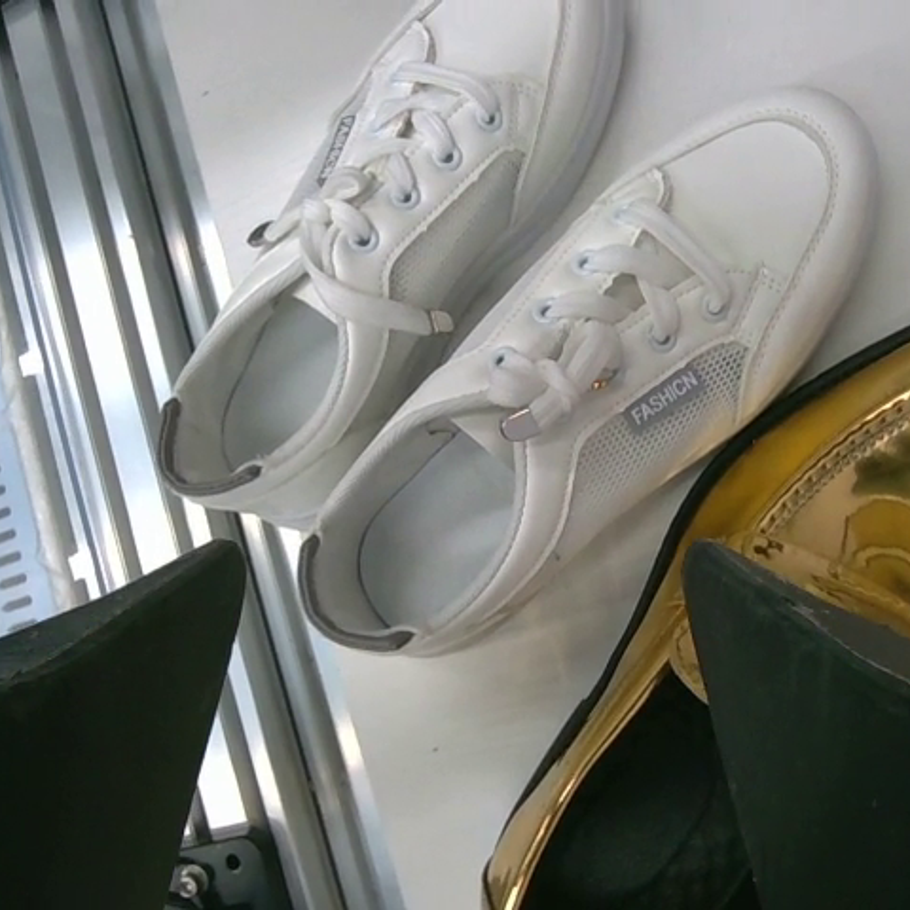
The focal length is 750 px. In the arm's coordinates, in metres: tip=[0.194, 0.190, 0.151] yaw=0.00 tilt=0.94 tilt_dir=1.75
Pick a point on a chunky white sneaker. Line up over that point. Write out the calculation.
Chunky white sneaker: at (461, 146)
Going straight down, the gripper lands at: (524, 539)
Offset right in the image ≈ -0.021 m
Offset up in the image ≈ 0.123 m
Image right, in the arm's axes = (cos(yaw), sin(yaw)) = (cos(0.00), sin(0.00)) = (1.000, 0.000)
Image up, in the arm's axes = (-sin(yaw), cos(yaw)) = (0.000, 1.000)
Move = offset right × image right + offset up × image up = -0.021 × (1.000, 0.000) + 0.123 × (0.000, 1.000) = (-0.021, 0.123) m
Goal = tip + move = (0.194, 0.190) + (-0.021, 0.123) = (0.173, 0.313) m
Distance to move = √((-0.021)² + 0.123²) = 0.125 m
Already lined up (within 0.02 m)? 0.125 ≥ 0.02, so no
